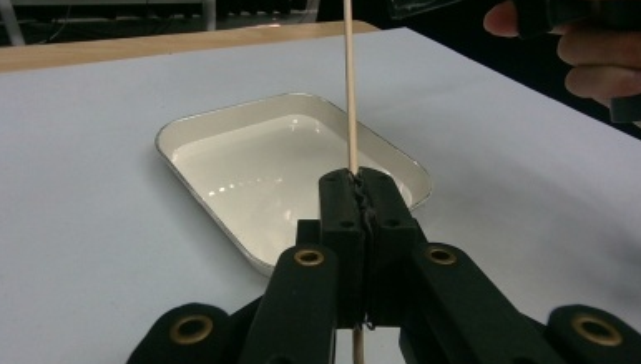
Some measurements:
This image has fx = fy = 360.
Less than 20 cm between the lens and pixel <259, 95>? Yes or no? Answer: No.
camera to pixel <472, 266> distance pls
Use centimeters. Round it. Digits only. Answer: 7
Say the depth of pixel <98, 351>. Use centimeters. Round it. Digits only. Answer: 15
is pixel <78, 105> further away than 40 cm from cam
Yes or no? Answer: No.
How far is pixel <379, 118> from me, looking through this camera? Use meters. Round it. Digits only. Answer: 0.35
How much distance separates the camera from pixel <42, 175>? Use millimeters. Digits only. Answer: 217
